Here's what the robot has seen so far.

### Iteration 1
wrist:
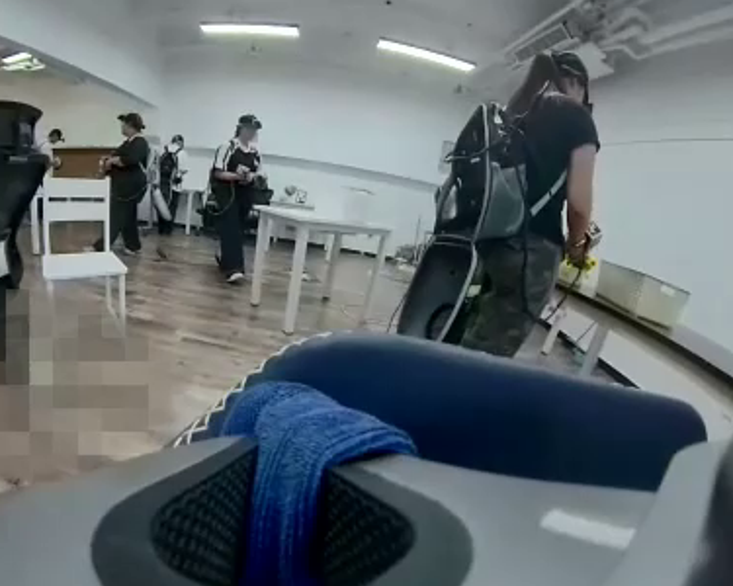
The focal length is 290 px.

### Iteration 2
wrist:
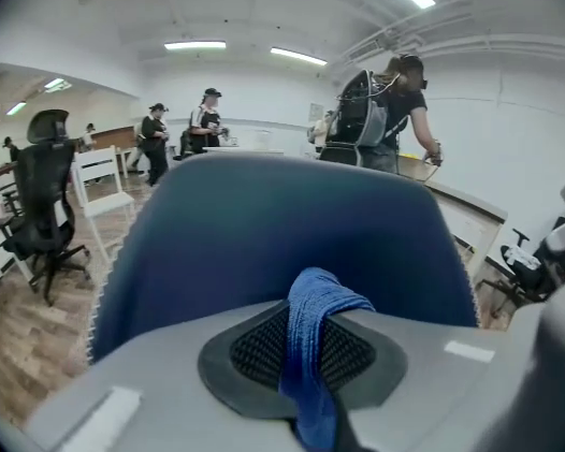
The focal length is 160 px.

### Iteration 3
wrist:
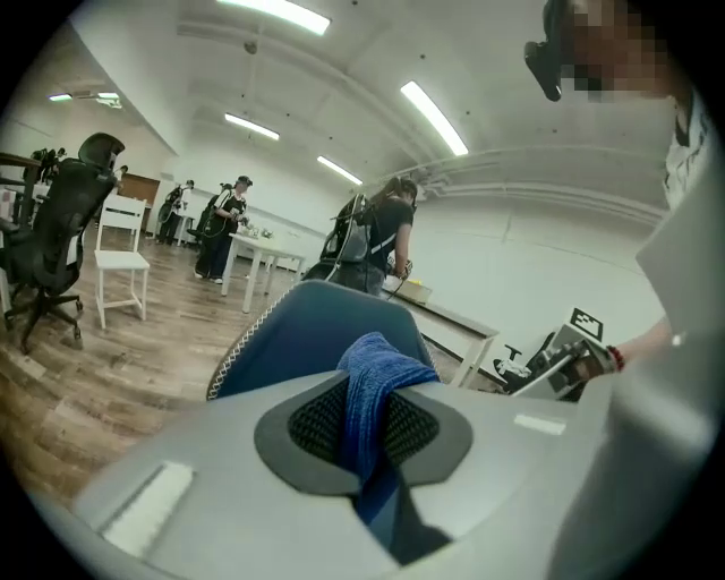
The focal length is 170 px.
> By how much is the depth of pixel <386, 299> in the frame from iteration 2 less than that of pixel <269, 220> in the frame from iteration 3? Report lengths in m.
4.28m.
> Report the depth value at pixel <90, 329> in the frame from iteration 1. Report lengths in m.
~1.18m.
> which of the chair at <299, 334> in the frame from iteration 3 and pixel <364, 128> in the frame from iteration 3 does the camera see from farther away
Pixel <364, 128> in the frame from iteration 3.
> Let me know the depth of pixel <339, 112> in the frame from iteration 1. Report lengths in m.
~4.43m.
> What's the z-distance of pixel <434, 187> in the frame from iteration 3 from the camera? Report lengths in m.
~3.00m.
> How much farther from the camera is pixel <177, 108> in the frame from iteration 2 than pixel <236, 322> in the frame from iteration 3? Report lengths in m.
1.99m.
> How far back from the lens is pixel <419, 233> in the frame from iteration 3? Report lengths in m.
~3.76m.
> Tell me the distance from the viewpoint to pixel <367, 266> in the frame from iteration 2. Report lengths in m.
~0.13m.
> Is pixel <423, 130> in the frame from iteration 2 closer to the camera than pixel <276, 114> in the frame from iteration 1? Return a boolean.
True
